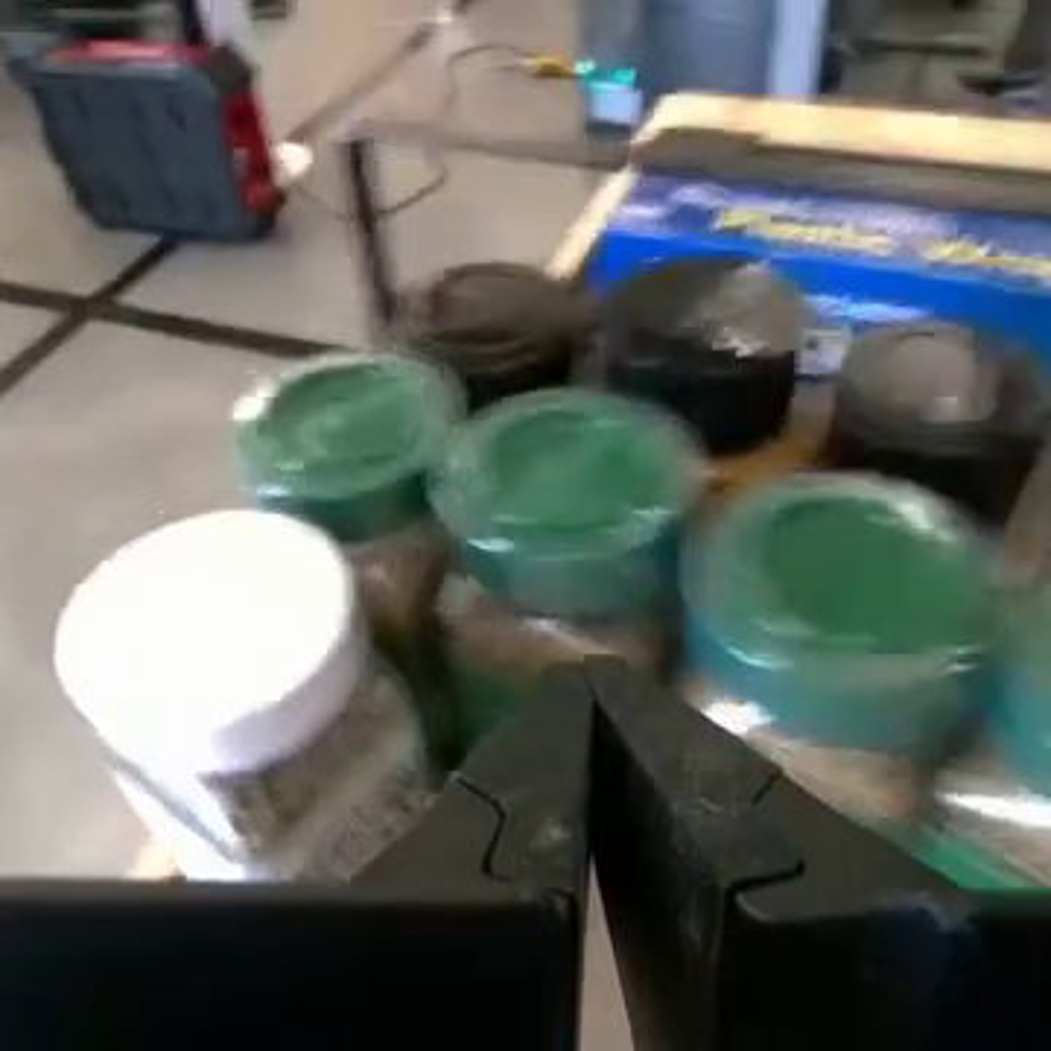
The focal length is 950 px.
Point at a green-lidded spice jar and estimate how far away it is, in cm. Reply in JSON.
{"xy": [836, 567], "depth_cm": 14.2}
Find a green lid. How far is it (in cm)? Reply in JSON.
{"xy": [345, 424], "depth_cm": 17.6}
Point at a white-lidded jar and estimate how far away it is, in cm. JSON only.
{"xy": [235, 690], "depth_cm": 13.6}
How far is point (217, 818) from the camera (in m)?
0.15
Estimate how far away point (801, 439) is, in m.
0.18
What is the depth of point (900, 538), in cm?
14.5
